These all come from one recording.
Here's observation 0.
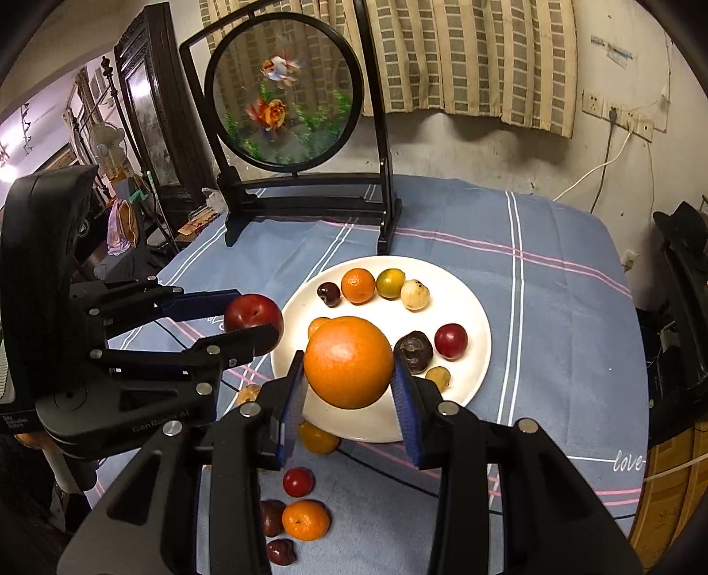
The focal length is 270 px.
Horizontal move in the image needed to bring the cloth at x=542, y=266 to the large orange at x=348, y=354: left.
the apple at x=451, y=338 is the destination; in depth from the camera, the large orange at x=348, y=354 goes farther
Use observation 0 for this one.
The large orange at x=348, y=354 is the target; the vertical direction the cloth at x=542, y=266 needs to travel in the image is down.
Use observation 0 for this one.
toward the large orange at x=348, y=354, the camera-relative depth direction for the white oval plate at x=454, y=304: closer
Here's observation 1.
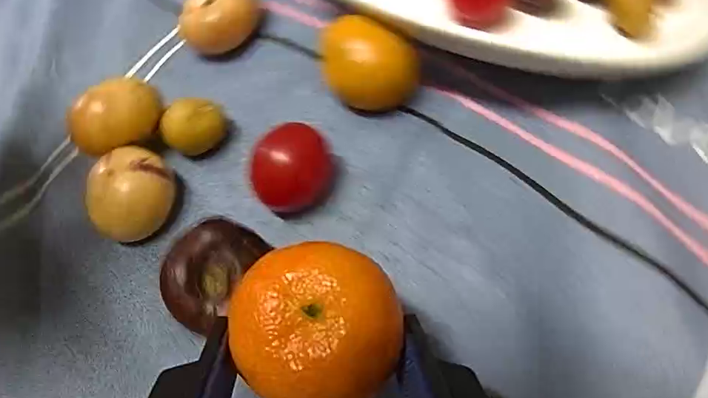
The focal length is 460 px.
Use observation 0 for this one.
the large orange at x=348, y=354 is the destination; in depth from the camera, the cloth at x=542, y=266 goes closer
